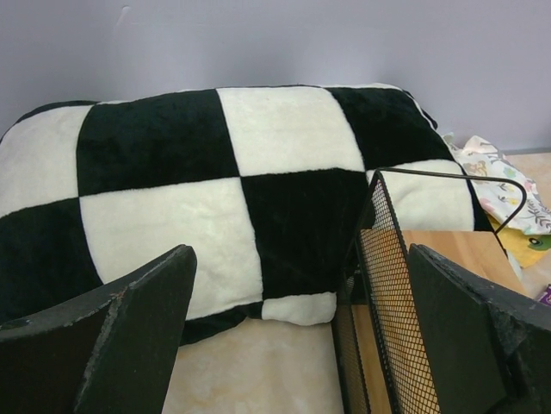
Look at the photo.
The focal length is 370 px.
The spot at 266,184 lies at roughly 15.5 inches from the camera.
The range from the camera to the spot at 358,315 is 14.9 inches.
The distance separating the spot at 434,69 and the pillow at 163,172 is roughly 20.5 inches.
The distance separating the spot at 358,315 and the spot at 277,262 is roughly 3.9 inches.
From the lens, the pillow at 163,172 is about 14.9 inches away.
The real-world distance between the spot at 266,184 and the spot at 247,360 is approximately 8.3 inches.
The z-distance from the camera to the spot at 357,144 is 17.5 inches.
